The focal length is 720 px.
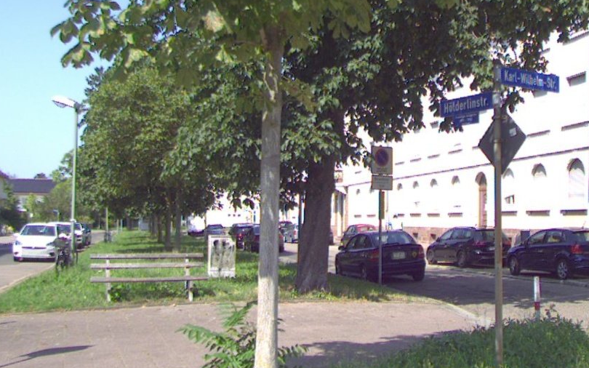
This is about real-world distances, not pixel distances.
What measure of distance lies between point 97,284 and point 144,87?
977 centimetres

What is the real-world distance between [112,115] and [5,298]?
30.9 ft

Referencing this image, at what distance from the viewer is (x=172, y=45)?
4.99 m

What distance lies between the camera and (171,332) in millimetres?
9472

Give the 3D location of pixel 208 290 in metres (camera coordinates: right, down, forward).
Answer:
(-1.56, 1.87, 13.08)

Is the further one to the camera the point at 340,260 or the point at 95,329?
the point at 340,260

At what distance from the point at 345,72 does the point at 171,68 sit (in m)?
7.81

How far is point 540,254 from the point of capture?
20.8m

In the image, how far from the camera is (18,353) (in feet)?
27.3

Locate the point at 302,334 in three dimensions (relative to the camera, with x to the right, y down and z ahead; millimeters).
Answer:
(103, 1875, 9220)

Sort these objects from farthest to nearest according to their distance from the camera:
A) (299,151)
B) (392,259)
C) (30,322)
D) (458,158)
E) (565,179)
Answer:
(458,158) → (565,179) → (392,259) → (299,151) → (30,322)

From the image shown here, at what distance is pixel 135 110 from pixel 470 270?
1157 cm

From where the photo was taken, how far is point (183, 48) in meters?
4.96

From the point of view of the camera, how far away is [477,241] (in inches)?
990

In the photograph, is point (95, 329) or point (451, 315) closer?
point (95, 329)

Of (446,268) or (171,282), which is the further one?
(446,268)

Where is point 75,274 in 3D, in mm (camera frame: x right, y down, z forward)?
(-4692, 1880, 15507)

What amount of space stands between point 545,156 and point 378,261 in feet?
40.2

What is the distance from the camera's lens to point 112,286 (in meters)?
12.3

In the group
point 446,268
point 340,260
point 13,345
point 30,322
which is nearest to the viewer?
point 13,345

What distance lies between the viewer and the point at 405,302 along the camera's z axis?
13.0 meters

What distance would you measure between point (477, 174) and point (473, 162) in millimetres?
698

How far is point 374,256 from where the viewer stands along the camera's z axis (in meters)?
18.7
